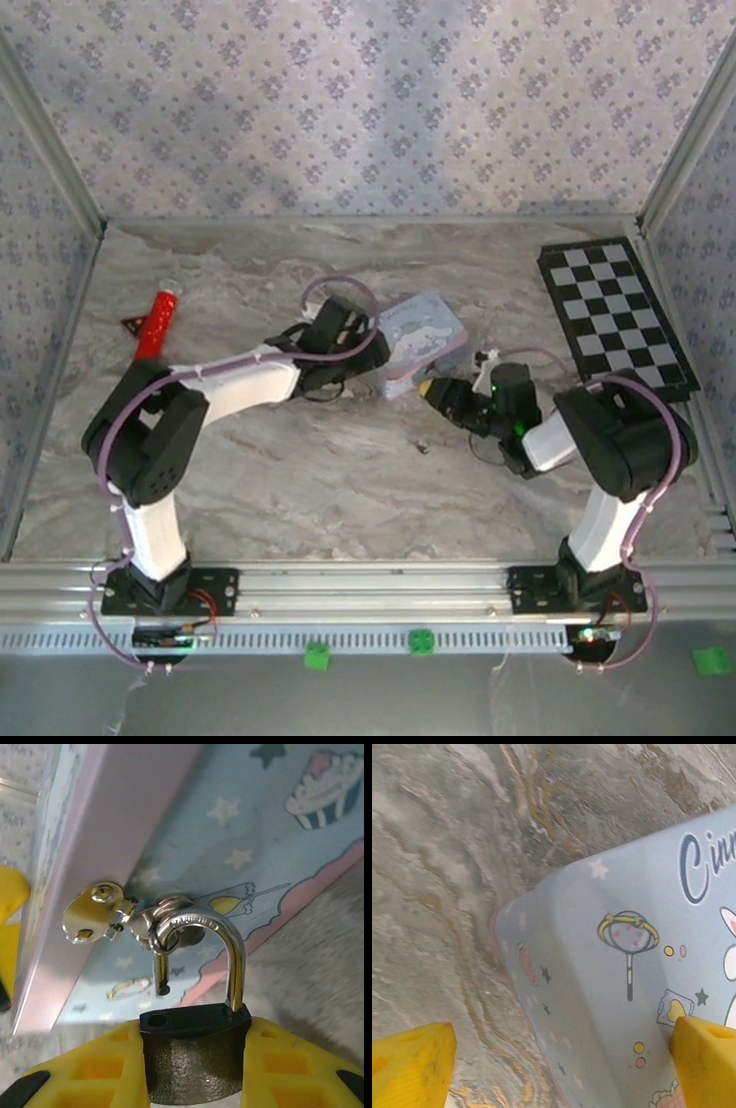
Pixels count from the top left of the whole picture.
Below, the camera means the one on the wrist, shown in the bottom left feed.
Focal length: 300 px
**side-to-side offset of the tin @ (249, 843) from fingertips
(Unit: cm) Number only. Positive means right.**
1.3

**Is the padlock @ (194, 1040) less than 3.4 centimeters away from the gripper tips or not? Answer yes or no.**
Yes

